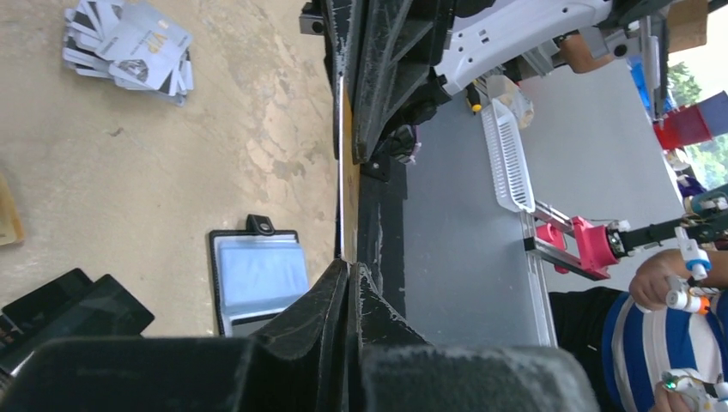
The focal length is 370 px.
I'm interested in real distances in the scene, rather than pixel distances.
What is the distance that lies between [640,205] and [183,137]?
8.431 ft

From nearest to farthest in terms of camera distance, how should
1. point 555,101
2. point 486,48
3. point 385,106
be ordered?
point 385,106 < point 486,48 < point 555,101

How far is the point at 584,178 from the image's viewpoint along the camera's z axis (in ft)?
7.986

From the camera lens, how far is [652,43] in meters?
0.564

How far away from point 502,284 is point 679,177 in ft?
7.650

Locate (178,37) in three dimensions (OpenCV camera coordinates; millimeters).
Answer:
(-195, -175, 372)

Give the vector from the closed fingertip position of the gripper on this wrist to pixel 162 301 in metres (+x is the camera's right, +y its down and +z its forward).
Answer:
(-0.173, 0.057, 0.172)

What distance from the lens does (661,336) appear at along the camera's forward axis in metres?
0.855

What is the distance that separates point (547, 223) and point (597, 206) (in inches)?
67.67

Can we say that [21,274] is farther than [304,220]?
No

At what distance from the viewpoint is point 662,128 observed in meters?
2.290

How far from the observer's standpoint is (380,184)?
55.8cm

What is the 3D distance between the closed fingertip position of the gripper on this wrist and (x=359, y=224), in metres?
0.355

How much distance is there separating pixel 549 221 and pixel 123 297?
0.934m

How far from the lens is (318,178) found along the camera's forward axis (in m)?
0.488

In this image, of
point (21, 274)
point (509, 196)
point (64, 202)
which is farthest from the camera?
point (509, 196)

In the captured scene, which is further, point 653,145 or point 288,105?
point 653,145

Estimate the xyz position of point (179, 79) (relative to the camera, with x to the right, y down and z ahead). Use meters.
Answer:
(-0.188, -0.128, 0.362)

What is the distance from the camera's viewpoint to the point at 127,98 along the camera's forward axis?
0.352m

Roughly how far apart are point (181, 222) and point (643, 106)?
281.4cm

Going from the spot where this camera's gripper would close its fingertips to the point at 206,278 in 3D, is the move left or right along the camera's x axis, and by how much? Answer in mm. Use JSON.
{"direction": "left", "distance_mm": 148}

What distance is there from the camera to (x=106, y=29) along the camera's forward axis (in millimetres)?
327

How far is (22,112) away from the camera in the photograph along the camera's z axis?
0.294 m

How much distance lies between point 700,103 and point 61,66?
9.635ft

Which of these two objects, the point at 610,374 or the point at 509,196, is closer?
the point at 509,196

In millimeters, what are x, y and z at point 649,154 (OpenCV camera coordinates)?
(1703, -330, 2222)

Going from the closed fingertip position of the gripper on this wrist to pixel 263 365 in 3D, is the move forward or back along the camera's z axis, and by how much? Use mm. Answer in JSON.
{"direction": "back", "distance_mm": 110}
